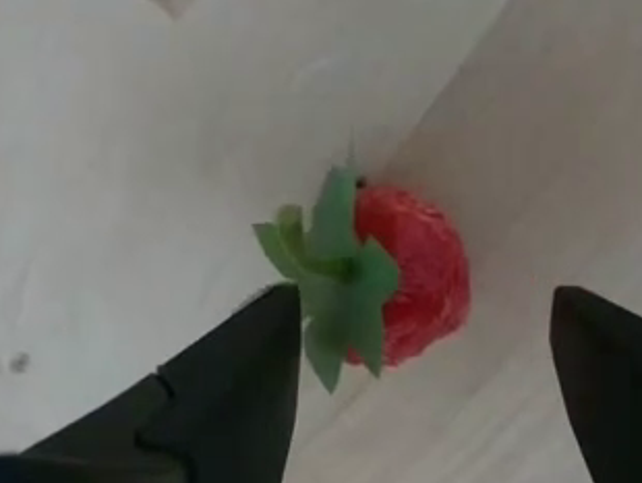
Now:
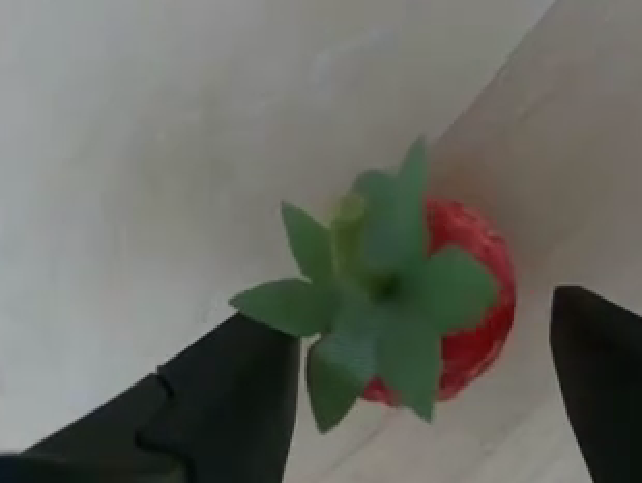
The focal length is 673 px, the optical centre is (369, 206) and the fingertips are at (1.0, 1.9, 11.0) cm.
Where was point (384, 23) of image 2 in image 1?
[352, 41]
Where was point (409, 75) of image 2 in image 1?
[375, 82]
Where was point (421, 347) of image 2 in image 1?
[372, 317]
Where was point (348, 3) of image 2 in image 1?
[321, 25]
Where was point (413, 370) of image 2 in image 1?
[370, 339]
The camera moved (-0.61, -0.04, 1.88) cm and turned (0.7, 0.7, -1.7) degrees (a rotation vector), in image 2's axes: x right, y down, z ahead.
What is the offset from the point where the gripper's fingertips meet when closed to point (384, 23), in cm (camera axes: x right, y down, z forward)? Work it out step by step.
In image 1: (352, 41)
Lens distortion: small
Without the rotation = (352, 41) rotated by (-0.7, -0.7, 1.7) degrees = (349, 49)
Shift in x = 349 - 384 = -35 px
Pixels from centre = 349 - 369 = -20 px
Depth = (focal length × move right - pixels from centre × move ahead) / shift = (673 × (-0.61) - (-20) × 1.88) / (-35) = (-410.53 - (-37.6)) / (-35) = -372.93 / (-35) = 10.7 cm
Right of the camera = (x - centre x) × depth / focal length = (384 - 369) × 10.7 / 673 = 0.2 cm
Down from the camera = (y - centre y) × depth / focal length = (23 - 206) × 10.7 / 673 = -2.9 cm
From the fingertips = (right, down, depth) - fingertips = (0.2, -2.9, 10.7) - (1.0, 1.9, 11.0) = (-0.8, -4.8, -0.3) cm
Would the fingertips close on that exact spot? no
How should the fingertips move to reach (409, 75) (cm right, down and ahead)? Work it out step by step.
In image 1: (375, 82)
Lens distortion: small
Without the rotation = (375, 82) rotated by (-0.7, -0.7, 1.7) degrees = (370, 91)
Shift in x = 370 - 409 = -39 px
Pixels from centre = 370 - 369 = 1 px
Depth = (focal length × move right - pixels from centre × move ahead) / shift = (673 × (-0.61) - 1 × 1.88) / (-39) = (-410.53 - 1.88) / (-39) = -412.41 / (-39) = 10.6 cm
Right of the camera = (x - centre x) × depth / focal length = (409 - 369) × 10.6 / 673 = 0.6 cm
Down from the camera = (y - centre y) × depth / focal length = (75 - 206) × 10.6 / 673 = -2.1 cm
From the fingertips = (right, down, depth) - fingertips = (0.6, -2.1, 10.6) - (1.0, 1.9, 11.0) = (-0.4, -4.0, -0.4) cm
Would the fingertips close on that exact spot? no
